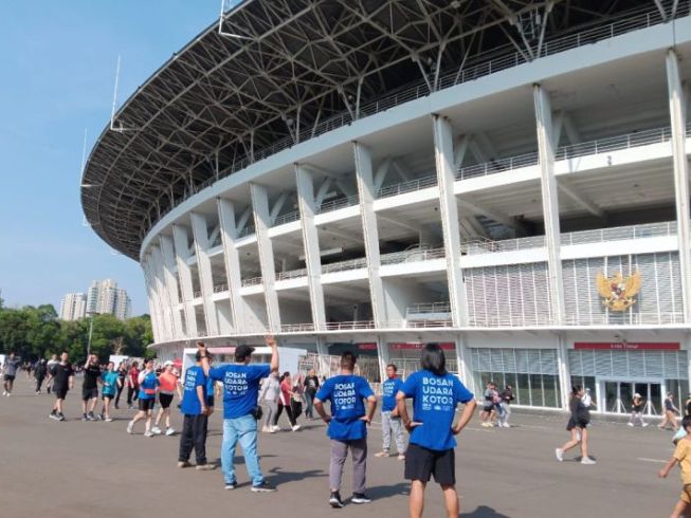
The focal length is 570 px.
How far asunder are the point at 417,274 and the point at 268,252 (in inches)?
450

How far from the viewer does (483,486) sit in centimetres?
791

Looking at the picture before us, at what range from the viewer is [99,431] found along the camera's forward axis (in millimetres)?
12475

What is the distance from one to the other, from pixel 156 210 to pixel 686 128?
48.3 meters

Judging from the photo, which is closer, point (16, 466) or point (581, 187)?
point (16, 466)

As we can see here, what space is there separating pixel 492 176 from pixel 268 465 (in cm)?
2139

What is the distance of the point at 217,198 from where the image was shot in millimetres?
42258

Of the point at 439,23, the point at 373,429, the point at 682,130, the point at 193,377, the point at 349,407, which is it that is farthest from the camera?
the point at 439,23

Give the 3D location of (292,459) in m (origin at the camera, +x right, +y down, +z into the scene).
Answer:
(-0.92, 3.49, 9.96)

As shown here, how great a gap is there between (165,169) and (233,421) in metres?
43.9

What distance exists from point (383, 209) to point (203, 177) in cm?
2282

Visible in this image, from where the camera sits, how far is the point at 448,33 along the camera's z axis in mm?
27659

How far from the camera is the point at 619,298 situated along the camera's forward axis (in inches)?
973

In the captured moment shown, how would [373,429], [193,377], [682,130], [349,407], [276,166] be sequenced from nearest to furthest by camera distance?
[349,407], [193,377], [373,429], [682,130], [276,166]

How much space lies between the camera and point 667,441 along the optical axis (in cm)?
1696

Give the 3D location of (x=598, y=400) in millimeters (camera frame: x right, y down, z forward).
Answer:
(11197, 6262, 25735)

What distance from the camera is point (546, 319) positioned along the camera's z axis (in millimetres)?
26651

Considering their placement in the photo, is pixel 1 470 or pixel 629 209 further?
pixel 629 209

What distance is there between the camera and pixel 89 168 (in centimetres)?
5049

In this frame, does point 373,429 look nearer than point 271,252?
Yes

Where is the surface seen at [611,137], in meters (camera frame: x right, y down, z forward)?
(13.05, -5.96, 28.57)

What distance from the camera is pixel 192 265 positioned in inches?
1933

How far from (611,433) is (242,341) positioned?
29.6 metres
